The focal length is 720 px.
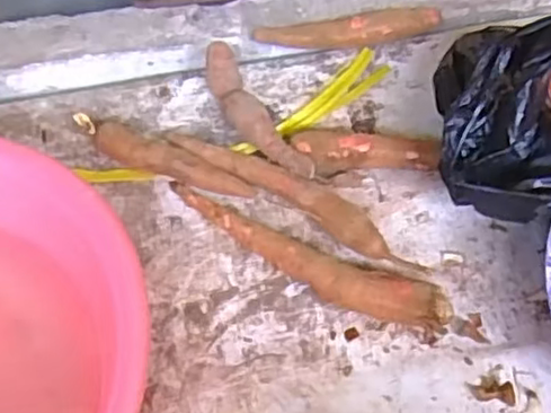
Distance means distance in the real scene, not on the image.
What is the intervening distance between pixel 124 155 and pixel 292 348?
247 mm

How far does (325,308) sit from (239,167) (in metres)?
0.158

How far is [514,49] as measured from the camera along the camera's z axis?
1.845 ft

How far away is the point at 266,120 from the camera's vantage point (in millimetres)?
691

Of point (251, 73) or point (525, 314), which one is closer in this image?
point (525, 314)

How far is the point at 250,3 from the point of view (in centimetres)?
81.2

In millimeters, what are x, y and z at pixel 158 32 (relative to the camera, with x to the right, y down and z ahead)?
(-128, -191, 801)

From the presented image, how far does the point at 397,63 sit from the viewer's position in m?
0.752

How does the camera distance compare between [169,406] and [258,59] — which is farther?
[258,59]

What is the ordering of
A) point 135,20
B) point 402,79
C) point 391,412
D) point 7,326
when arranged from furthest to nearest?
point 135,20, point 402,79, point 7,326, point 391,412

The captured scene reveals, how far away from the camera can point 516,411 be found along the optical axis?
1.756 feet

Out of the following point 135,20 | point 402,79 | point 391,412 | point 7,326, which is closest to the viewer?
point 391,412

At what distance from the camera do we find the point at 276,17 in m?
0.799

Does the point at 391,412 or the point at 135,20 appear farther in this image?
the point at 135,20

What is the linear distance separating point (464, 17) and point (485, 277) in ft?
1.032

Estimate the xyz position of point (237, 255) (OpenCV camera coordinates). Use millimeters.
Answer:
(-33, 43, 643)

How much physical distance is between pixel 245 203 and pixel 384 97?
187 mm

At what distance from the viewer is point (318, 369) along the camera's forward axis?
22.58 inches

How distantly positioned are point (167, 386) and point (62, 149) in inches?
10.88

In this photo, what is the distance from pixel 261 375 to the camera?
57.8 centimetres

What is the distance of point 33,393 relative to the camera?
57.2 cm

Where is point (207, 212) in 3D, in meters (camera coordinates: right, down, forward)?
(-0.060, 0.005, 0.656)

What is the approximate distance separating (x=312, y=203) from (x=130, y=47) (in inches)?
11.83
